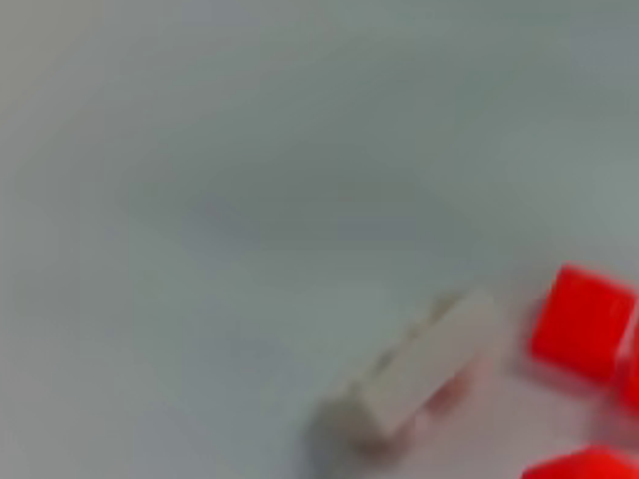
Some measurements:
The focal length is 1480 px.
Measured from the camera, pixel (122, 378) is 27.3 cm away.
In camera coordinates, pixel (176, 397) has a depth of 27.0 cm.
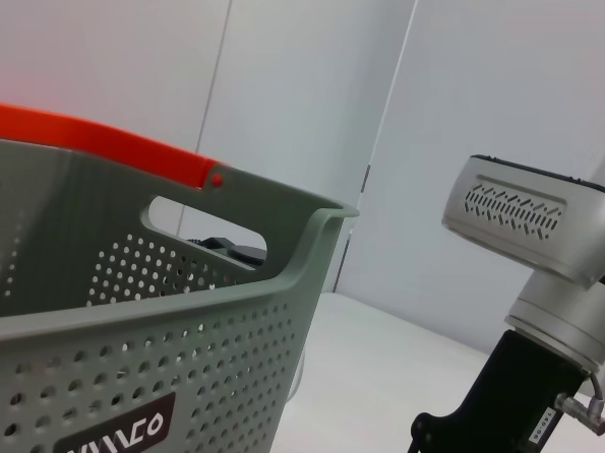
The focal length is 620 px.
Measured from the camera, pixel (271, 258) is 41.1 cm away.
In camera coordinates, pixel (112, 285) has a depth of 47.3 cm.
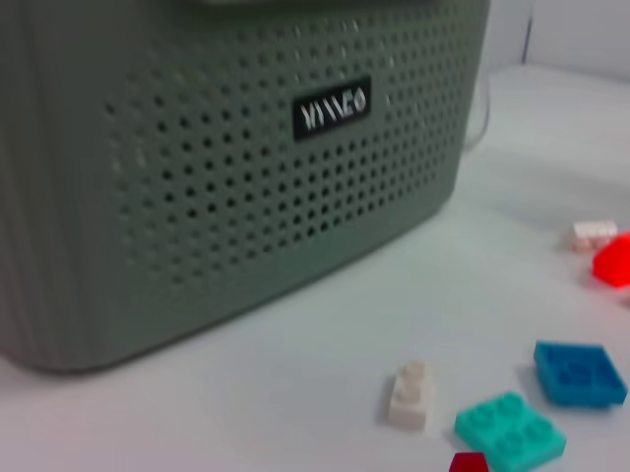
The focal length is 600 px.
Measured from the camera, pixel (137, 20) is 22.0 cm away.
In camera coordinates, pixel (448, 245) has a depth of 40.8 cm.
